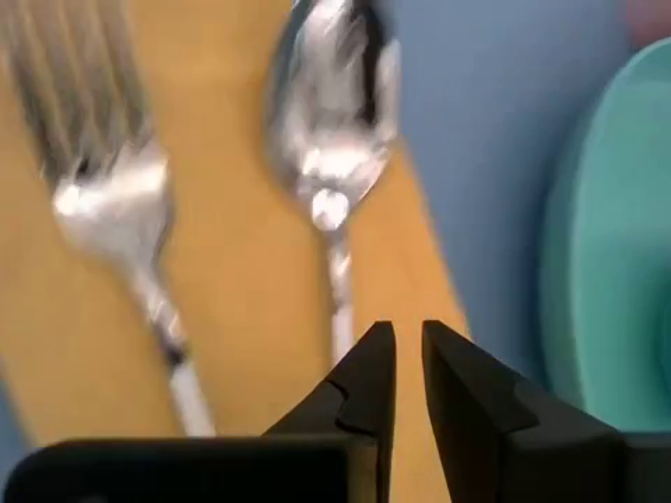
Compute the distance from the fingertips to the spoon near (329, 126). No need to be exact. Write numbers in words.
seven centimetres

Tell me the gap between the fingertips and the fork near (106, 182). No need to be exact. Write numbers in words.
eight centimetres

